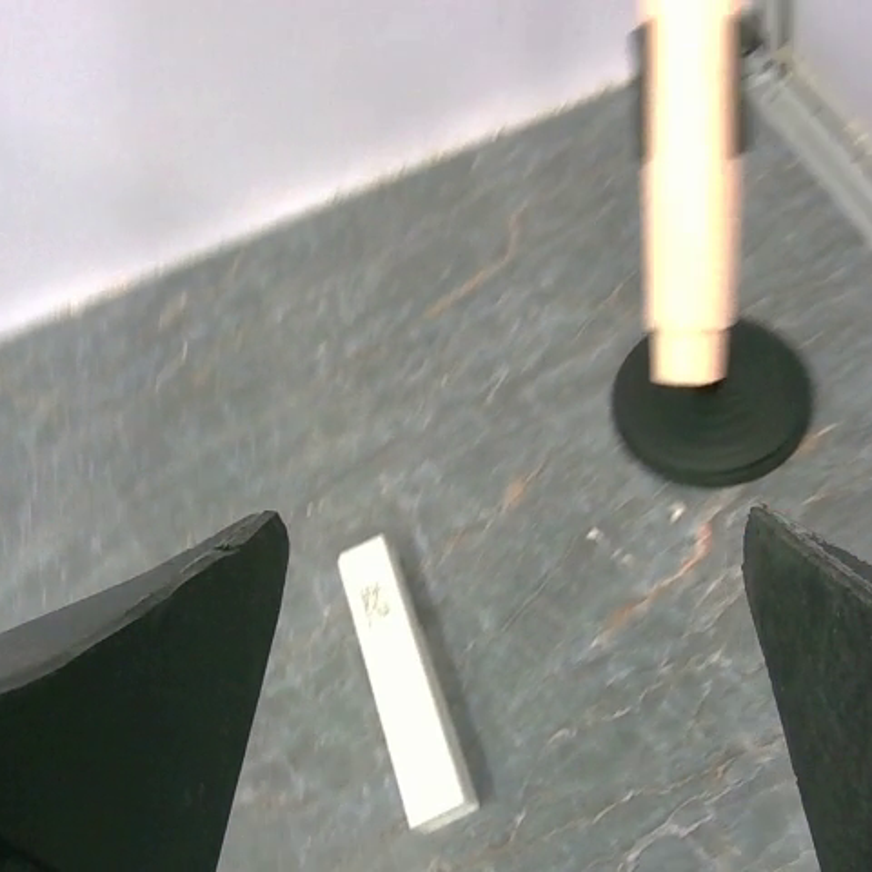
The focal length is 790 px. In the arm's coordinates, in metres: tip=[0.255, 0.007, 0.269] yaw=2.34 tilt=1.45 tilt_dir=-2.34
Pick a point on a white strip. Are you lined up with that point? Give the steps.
White strip: at (435, 785)
Where the gripper would land if it went straight down: (661, 765)
Offset right in the image ≈ -0.104 m
Offset up in the image ≈ -0.008 m
Image right, in the arm's axes = (cos(yaw), sin(yaw)) = (cos(2.34), sin(2.34)) = (-0.696, 0.718)
Image up, in the arm's axes = (-sin(yaw), cos(yaw)) = (-0.718, -0.696)
Move = offset right × image right + offset up × image up = -0.104 × (-0.696, 0.718) + (-0.008) × (-0.718, -0.696) = (0.078, -0.069) m
Target = tip + move = (0.255, 0.007) + (0.078, -0.069) = (0.333, -0.062) m
Distance to move = √(0.078² + (-0.069)²) = 0.104 m
Lined up (within 0.02 m)? 0.104 ≥ 0.02, so no
